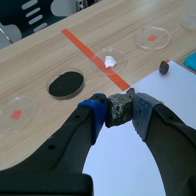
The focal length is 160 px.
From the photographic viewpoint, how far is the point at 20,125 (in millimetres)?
336

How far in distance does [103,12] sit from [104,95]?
0.500 meters

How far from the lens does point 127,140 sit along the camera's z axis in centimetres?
27.2

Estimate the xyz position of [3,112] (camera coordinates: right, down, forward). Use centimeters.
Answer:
(-21.2, 3.3, 36.6)

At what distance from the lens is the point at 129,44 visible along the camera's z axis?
427 mm

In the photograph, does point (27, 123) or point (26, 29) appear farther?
point (26, 29)

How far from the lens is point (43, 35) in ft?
1.738

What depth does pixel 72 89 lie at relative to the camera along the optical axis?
0.362 metres

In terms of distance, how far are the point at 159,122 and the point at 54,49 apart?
0.434 metres

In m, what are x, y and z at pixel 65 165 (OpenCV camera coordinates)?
(-0.016, 0.032, 0.077)

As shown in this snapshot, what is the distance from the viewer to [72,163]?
0.086m

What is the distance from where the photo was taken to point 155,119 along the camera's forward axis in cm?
10.8

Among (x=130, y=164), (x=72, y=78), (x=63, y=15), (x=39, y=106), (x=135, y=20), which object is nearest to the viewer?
(x=130, y=164)

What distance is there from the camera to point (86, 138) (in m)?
0.109

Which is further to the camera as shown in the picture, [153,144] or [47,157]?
[153,144]

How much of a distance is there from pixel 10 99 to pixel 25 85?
49mm

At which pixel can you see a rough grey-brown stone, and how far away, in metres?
[117, 114], 0.137 metres

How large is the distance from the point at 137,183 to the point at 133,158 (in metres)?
0.037
